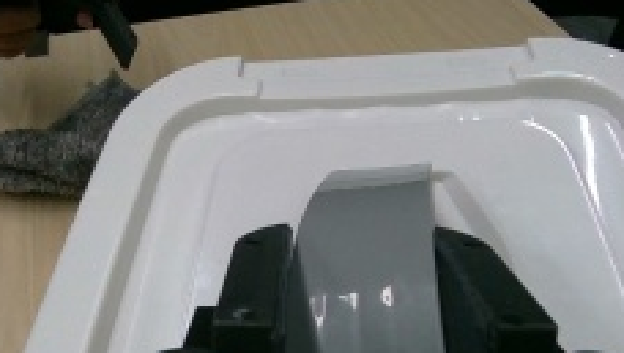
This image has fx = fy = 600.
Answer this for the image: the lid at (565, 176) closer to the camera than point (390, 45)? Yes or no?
yes

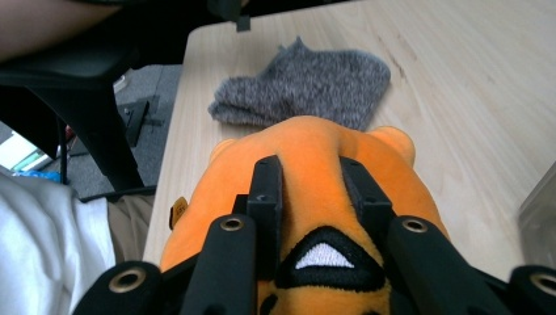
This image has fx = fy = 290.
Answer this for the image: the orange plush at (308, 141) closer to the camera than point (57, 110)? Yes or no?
yes

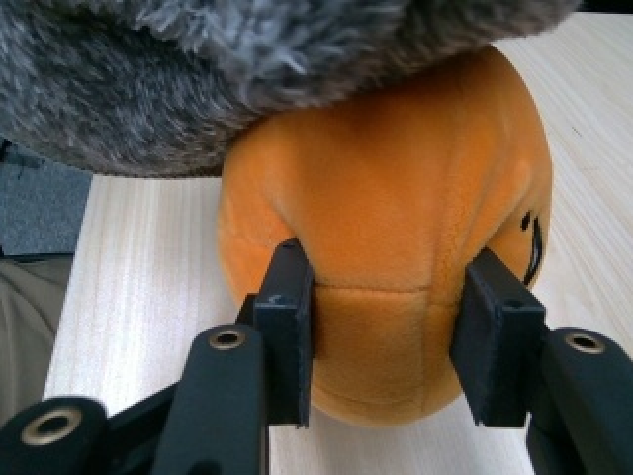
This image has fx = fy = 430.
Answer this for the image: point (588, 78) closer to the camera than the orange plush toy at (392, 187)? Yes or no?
no

